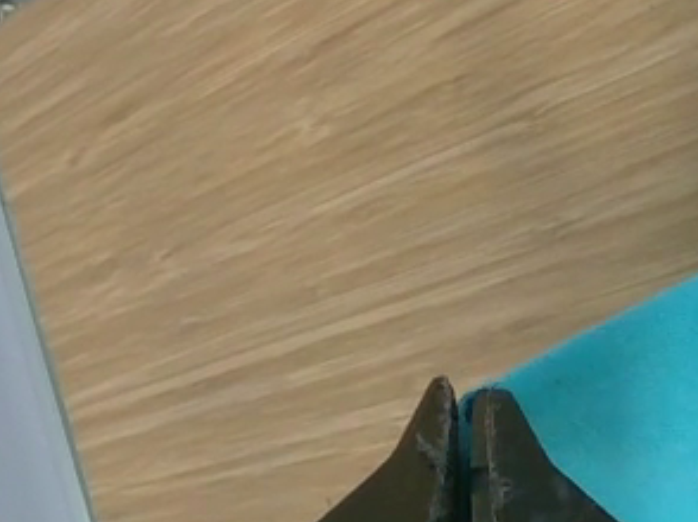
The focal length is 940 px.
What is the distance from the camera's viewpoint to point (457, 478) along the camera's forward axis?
0.10 m

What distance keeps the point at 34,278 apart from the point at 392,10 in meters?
0.18

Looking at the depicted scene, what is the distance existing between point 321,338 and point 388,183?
5.2cm

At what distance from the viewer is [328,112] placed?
0.28m

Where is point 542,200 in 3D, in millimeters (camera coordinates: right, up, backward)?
(50, 16, -238)

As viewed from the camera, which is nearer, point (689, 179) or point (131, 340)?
point (689, 179)

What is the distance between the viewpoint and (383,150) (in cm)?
26.6

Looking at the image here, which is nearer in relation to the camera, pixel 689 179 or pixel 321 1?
pixel 689 179

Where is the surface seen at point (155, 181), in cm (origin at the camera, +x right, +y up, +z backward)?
(-6.2, 2.6, -32.2)

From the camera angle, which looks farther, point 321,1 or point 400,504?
point 321,1

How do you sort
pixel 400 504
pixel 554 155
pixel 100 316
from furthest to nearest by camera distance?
pixel 100 316 > pixel 554 155 > pixel 400 504

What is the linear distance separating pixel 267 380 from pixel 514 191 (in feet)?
0.35

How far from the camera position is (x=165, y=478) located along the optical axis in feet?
1.08

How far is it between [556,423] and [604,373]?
14 millimetres

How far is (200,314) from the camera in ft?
1.03

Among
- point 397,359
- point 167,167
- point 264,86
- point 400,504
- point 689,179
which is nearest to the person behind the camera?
point 400,504

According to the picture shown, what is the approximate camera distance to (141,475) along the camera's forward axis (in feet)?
1.11

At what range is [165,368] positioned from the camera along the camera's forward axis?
32.6 cm

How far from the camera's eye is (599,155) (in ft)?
0.74

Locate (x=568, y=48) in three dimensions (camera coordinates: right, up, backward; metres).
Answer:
(0.055, 0.053, -0.230)

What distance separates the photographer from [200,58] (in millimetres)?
305

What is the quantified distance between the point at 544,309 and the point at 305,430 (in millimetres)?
92

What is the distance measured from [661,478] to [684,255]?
0.206 feet
